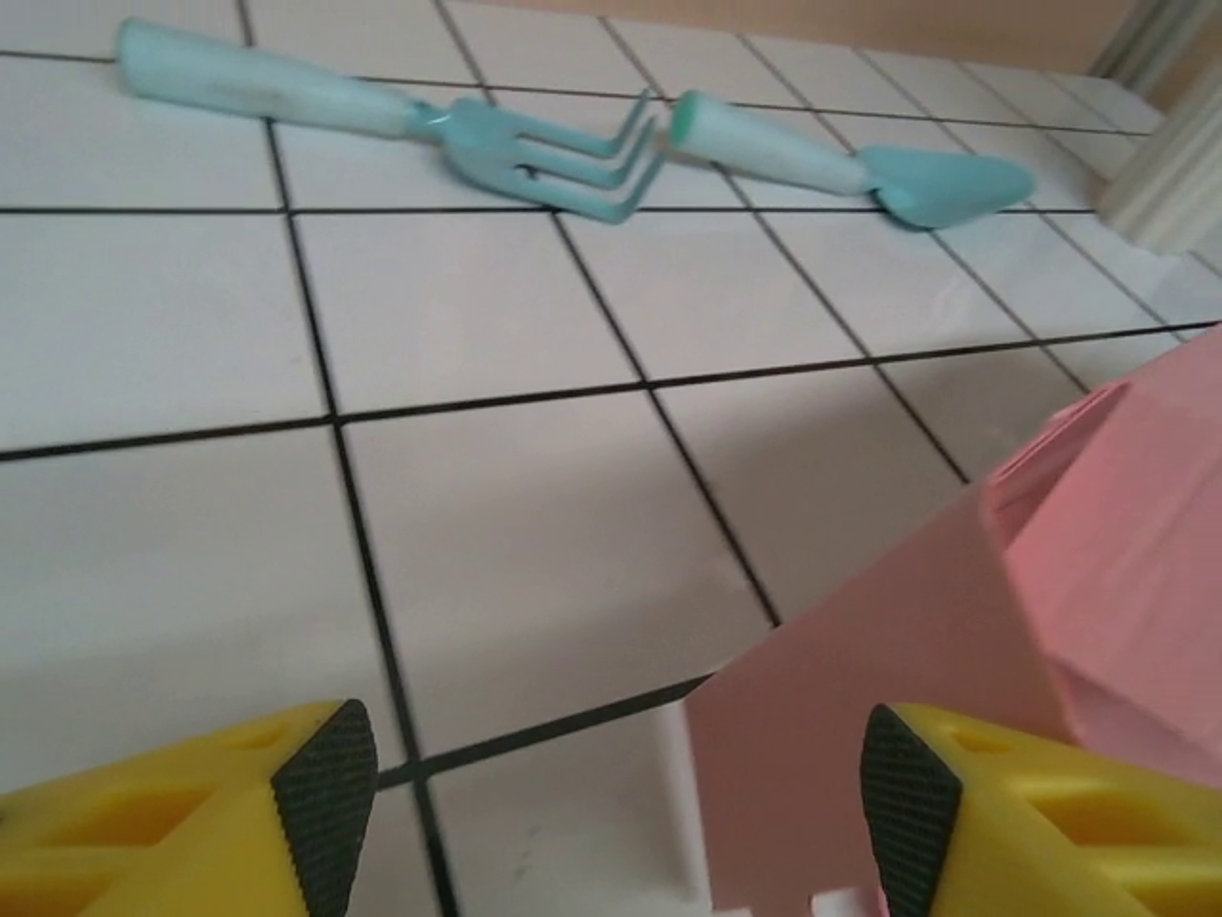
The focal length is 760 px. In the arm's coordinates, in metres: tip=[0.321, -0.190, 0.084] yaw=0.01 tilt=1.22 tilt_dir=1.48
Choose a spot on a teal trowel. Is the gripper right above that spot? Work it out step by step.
Teal trowel: pixel (927, 190)
Spot straight below the gripper: (516, 890)
Error right in the picture: about 0.183 m
Error up in the picture: about 0.329 m
Picture right, in the arm's axes = (cos(yaw), sin(yaw)) = (cos(0.01), sin(0.01)) = (1.000, 0.010)
Picture up, in the arm's axes = (-sin(yaw), cos(yaw)) = (-0.010, 1.000)
Move = error right * picture right + error up * picture up = 0.183 * (1.000, 0.010) + 0.329 * (-0.010, 1.000) = (0.180, 0.331) m
Goal = tip + move = (0.321, -0.190) + (0.180, 0.331) = (0.501, 0.141) m
Distance to move = sqrt(0.180^2 + 0.331^2) = 0.377 m
Lined up (within 0.02 m)? 0.377 >= 0.02, so no
